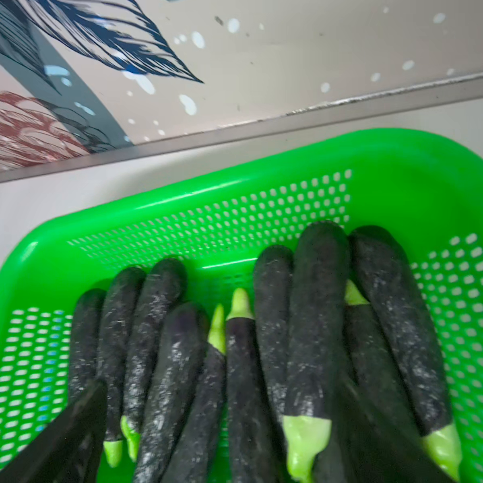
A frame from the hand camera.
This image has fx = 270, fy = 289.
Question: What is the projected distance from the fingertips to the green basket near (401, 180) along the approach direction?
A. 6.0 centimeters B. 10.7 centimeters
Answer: B

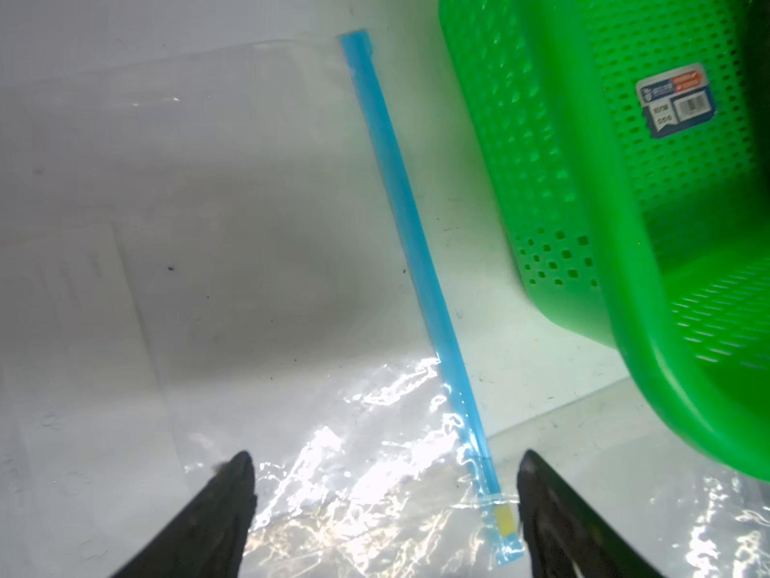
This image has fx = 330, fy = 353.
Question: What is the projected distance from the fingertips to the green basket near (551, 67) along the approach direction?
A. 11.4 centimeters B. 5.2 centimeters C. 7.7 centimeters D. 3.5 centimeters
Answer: B

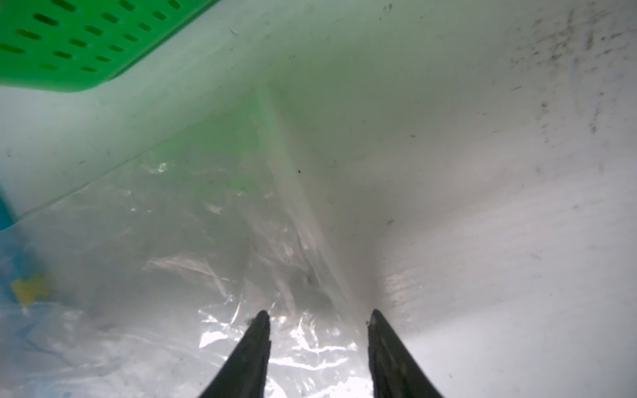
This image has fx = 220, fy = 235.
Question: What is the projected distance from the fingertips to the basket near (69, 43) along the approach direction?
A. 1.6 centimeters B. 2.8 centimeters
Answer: B

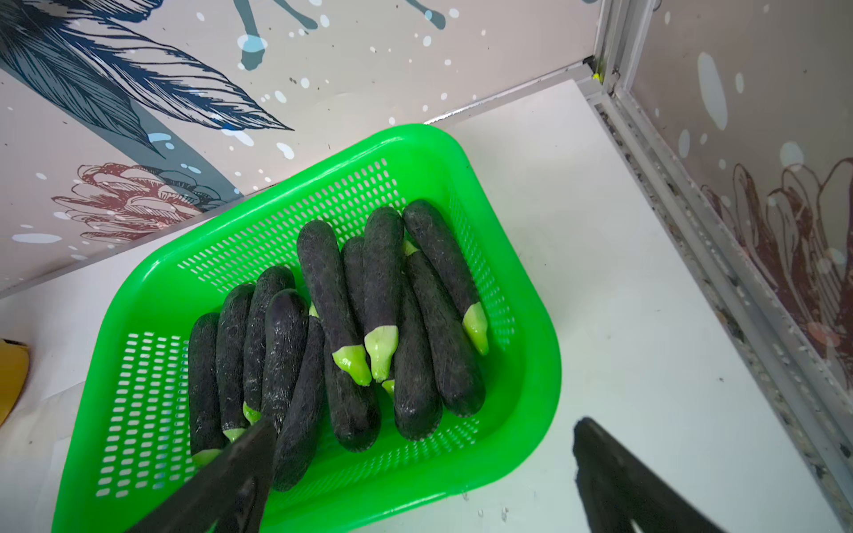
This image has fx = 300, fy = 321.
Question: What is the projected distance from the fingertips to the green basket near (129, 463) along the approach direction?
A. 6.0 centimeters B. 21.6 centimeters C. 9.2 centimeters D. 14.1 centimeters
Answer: C

